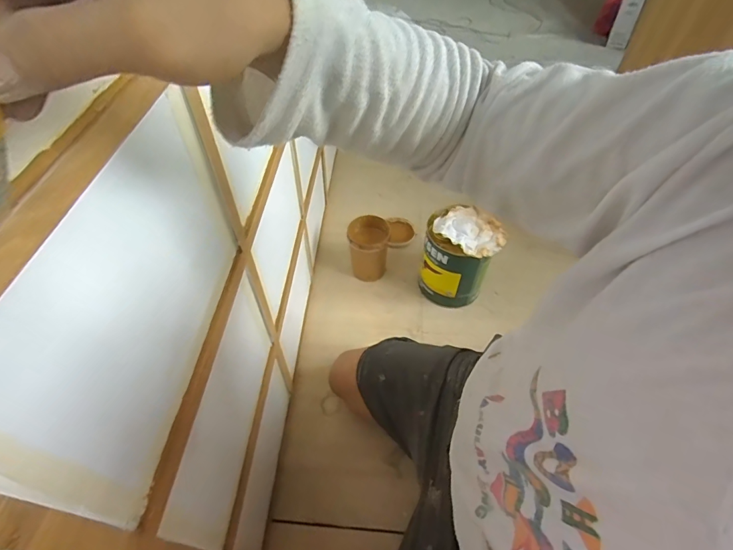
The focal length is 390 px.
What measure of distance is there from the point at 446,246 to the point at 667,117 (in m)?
0.665

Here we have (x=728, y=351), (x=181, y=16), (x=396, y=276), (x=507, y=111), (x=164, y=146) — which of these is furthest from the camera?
(x=396, y=276)

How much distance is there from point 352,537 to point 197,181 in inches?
25.94

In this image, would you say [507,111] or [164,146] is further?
[164,146]

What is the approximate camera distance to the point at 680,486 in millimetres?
169

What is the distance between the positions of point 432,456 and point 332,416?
1.006ft

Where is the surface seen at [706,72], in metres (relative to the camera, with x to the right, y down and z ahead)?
(0.163, -0.097, 0.190)

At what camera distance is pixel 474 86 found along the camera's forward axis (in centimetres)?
27.9

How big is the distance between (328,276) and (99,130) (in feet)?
2.675

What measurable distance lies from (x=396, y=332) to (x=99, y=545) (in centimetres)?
76.6

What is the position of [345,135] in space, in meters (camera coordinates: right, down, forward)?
(-0.014, -0.094, 0.262)

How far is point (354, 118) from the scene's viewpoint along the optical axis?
24.4 centimetres

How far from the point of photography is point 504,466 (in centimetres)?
33.5

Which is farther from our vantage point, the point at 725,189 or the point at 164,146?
the point at 164,146

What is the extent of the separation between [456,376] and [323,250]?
646mm

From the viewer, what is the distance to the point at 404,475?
741 millimetres

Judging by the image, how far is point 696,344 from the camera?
17.8 cm

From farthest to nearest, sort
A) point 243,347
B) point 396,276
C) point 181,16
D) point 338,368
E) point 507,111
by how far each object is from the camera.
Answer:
point 396,276 → point 338,368 → point 243,347 → point 507,111 → point 181,16

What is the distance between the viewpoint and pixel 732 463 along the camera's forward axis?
6.12 inches

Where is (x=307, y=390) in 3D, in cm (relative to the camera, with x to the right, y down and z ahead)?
(-13.1, 25.4, 85.9)

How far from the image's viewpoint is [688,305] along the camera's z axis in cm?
18.3

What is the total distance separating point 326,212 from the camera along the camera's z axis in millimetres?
1140

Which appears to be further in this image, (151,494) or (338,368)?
(338,368)
